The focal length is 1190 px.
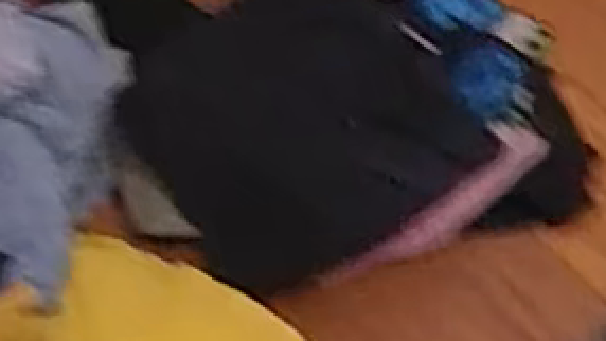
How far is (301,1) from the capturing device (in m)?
1.079

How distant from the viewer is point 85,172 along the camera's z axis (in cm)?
103.3

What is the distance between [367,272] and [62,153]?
28.3 cm

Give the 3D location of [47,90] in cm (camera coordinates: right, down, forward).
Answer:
(-22.5, -7.1, 104.2)

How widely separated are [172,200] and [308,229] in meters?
0.120

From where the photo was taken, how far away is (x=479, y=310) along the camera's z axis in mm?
1016

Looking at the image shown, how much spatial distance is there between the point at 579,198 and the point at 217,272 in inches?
14.03

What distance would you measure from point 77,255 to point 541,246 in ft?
1.337

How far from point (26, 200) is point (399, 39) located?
35.7cm

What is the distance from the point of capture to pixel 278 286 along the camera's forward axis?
3.315 feet

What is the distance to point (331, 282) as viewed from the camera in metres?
1.014

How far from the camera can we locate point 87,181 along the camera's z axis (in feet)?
3.390

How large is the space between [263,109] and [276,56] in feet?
0.165

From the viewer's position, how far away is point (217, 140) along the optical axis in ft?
3.417

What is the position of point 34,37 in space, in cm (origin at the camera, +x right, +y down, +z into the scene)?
(-24.5, -12.2, 107.9)

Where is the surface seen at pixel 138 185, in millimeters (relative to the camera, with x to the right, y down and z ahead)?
(-143, 13, 1033)

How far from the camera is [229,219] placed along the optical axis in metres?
1.027

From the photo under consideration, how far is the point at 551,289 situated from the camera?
1038 mm
